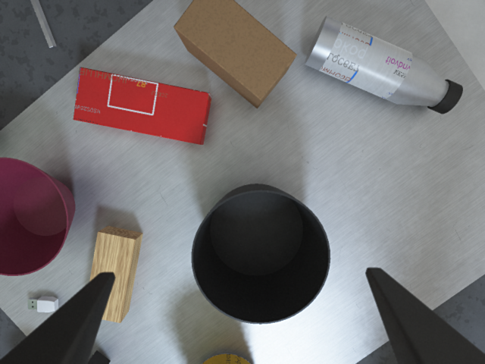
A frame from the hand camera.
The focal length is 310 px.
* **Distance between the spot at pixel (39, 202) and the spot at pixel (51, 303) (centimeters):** 11.3 cm
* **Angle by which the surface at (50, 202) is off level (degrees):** 0 deg
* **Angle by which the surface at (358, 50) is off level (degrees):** 3 deg
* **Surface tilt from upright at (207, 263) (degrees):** 4 deg
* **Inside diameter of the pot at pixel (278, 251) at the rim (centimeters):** 11.2 cm
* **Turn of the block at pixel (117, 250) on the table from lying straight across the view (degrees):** 78 deg
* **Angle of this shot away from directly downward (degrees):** 7 deg
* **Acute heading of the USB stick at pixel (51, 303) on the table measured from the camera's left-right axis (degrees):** 3 deg
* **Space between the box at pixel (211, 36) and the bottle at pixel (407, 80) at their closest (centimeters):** 1.6 cm
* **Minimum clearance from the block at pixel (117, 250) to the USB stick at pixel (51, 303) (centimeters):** 4.1 cm
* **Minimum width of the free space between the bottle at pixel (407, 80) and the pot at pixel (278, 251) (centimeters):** 12.1 cm
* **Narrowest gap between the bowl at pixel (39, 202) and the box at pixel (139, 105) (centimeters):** 5.6 cm
